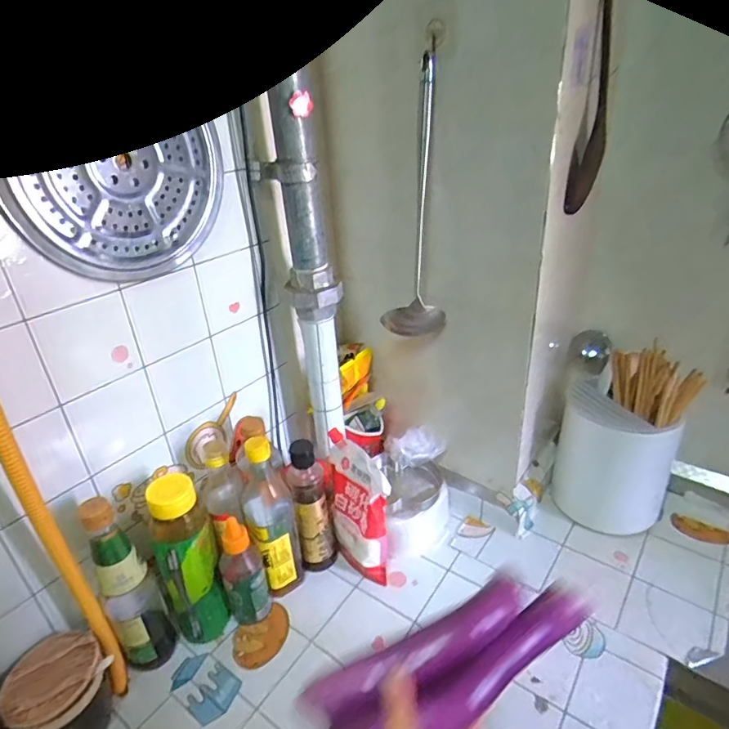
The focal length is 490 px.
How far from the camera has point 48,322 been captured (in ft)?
1.647

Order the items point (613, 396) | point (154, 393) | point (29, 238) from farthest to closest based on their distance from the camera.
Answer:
point (613, 396) > point (154, 393) > point (29, 238)

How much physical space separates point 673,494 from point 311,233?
74.8 centimetres

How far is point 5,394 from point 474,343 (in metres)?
0.584

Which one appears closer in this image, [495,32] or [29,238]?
[29,238]

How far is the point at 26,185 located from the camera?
1.500 feet

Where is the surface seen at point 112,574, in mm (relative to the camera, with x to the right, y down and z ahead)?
(-283, 235, 552)

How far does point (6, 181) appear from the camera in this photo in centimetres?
43.9

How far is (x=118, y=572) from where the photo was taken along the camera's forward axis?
1.821 feet

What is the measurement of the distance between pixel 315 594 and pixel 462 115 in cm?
68.6

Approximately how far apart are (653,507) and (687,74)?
647mm

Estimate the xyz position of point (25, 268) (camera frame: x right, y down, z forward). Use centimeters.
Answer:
(-32.5, -9.2, 47.3)

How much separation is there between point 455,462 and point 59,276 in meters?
0.641

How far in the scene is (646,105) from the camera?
0.813 meters

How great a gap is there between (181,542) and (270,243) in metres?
0.420

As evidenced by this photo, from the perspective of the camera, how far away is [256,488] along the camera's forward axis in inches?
25.78

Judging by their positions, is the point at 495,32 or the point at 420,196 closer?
the point at 495,32

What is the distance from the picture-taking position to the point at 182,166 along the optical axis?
0.568 metres

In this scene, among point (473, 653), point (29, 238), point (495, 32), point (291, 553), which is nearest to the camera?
point (473, 653)

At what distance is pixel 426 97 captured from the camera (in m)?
0.593

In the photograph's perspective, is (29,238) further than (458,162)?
No

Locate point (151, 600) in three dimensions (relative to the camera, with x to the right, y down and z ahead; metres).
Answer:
(-0.267, 0.296, 0.617)

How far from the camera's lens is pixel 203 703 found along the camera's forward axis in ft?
1.951
